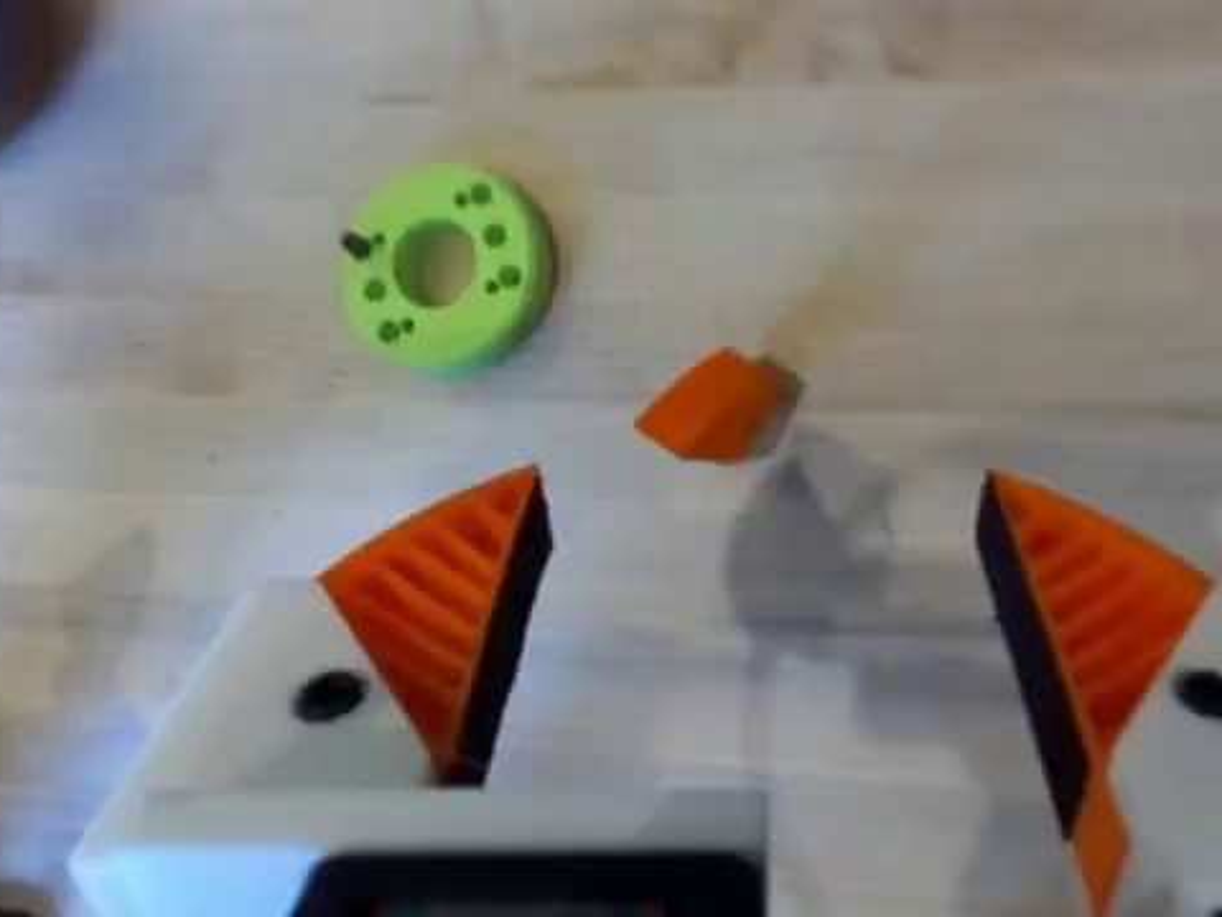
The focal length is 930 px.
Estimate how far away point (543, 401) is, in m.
0.395
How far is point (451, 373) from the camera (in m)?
0.401
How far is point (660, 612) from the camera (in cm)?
38.2
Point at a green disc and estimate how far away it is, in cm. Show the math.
Location: (439, 199)
Opposite edges: (342, 268), (553, 268)
Apparent size = 553 − 342 = 211 px
Physical size ≈ 9.0 cm
Distance from the camera = focal length × physical size / apparent size = 930 × 9.0 / 211 = 39.7 cm
